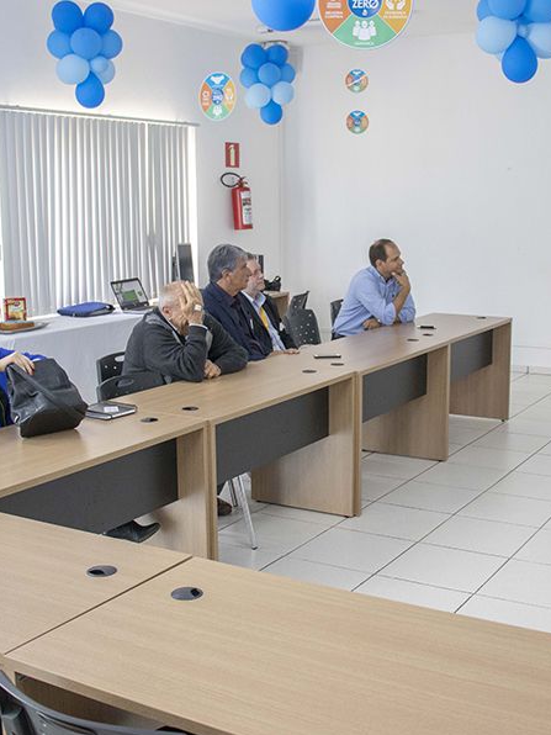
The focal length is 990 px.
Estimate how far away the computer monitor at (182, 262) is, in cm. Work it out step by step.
Endpoints: (181, 243), (184, 281)
Physical span: about 32.8 cm
Span in pixels = sqrt((184 - 181)^2 + (281 - 243)^2) = 38 px
Depth = focal length * physical span / span in pixels = 990 * 32.8 / 38 = 854.5 cm
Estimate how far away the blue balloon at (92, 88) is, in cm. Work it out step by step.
Endpoints: (78, 103), (102, 82)
Physical span: about 21.7 cm
Span in pixels = sqrt((102 - 78)^2 + (103 - 82)^2) = 32 px
Depth = focal length * physical span / span in pixels = 990 * 21.7 / 32 = 671.3 cm
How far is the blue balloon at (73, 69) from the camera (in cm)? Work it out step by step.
Endpoints: (55, 69), (90, 69)
Physical span: about 22.8 cm
Span in pixels = 90 - 55 = 35 px
Depth = focal length * physical span / span in pixels = 990 * 22.8 / 35 = 644.9 cm
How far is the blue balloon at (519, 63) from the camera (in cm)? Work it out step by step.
Endpoints: (519, 37), (519, 83)
Physical span: about 28.1 cm
Span in pixels = 83 - 37 = 46 px
Depth = focal length * physical span / span in pixels = 990 * 28.1 / 46 = 604.8 cm
